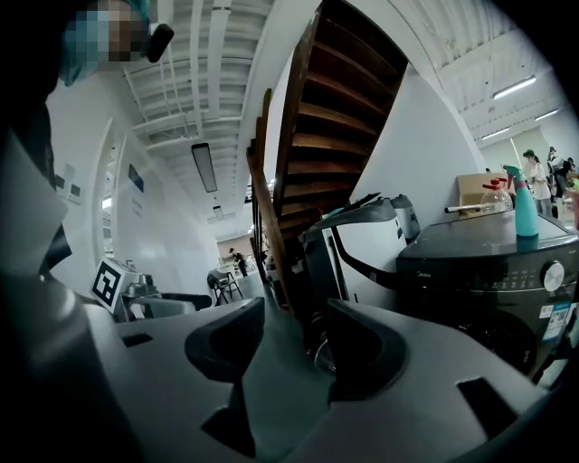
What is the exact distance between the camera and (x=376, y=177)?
157.3cm

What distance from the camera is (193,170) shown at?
1.961 meters

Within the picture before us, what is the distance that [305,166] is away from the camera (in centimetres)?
134.5

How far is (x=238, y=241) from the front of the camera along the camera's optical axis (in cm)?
455.2

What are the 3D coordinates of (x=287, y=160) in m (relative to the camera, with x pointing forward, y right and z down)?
(1.143, -0.041, -0.643)

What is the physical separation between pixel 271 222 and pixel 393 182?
1.592 m

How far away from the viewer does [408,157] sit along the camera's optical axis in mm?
1170

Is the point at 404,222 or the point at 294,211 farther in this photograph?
the point at 294,211

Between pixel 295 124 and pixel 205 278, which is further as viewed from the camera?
pixel 205 278

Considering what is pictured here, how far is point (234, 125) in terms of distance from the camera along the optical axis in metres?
1.424

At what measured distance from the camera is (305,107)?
35.00 inches

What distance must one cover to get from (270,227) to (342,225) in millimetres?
1036

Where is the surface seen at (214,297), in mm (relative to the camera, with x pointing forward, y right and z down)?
(2458, -1592, 1349)

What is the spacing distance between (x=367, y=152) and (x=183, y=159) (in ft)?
8.740

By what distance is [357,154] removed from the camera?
57.93 inches

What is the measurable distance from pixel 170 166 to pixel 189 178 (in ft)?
1.670

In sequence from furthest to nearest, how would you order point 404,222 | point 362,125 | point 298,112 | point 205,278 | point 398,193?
point 205,278 > point 398,193 > point 362,125 > point 404,222 > point 298,112
